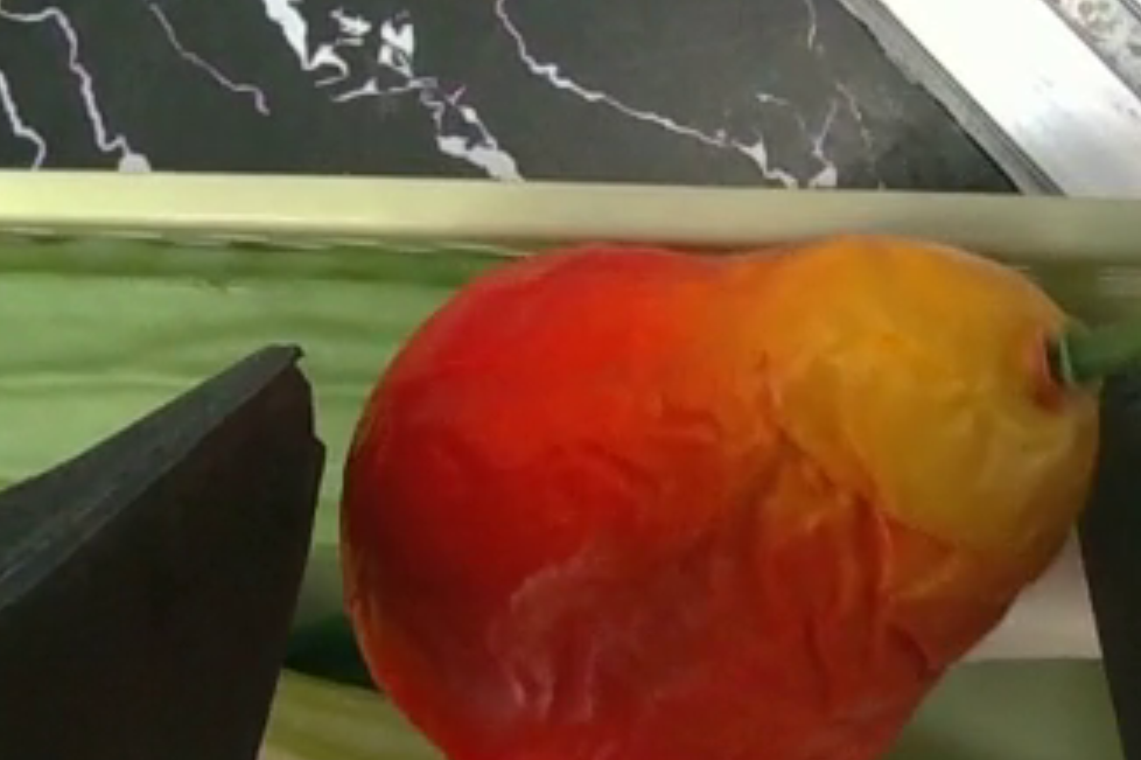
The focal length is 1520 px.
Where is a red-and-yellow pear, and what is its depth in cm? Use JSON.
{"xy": [712, 481], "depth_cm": 11.9}
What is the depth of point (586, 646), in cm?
12.0
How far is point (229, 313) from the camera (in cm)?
18.7
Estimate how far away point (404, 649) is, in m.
0.128
